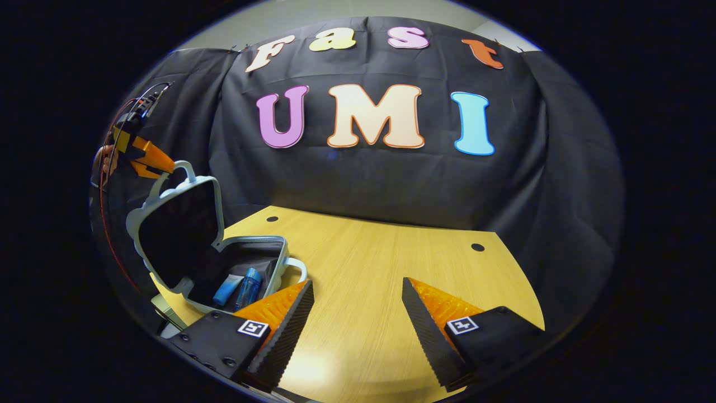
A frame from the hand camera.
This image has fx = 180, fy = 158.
[request] How much more depth does the light wooden table at 391,268 have than the spot at pixel 281,294?
[reply] 36.8 cm.
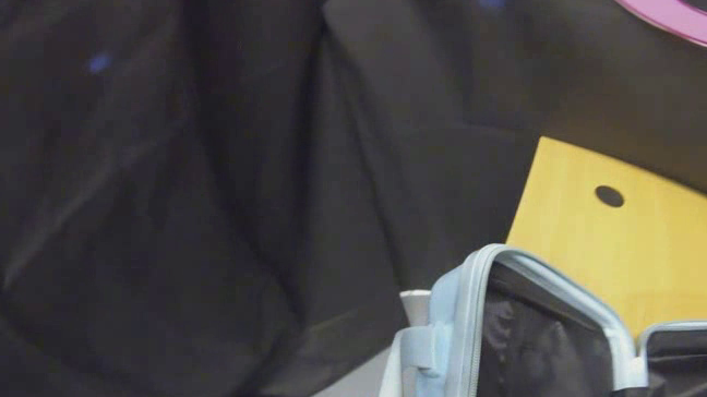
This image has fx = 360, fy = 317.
[request] How much more depth does the spot at pixel 420,299 have than the spot at pixel 189,104?
[reply] 60.3 cm.
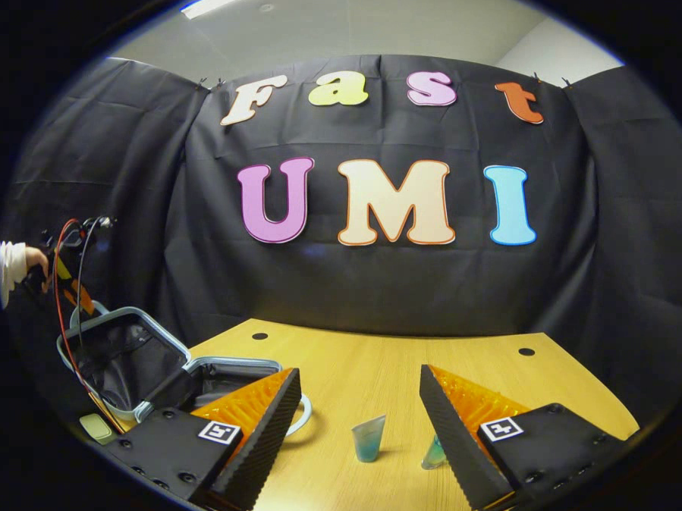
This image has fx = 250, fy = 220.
[request] How much more depth does the spot at pixel 245,117 have than the tube at 367,437?
[reply] 64.6 cm.
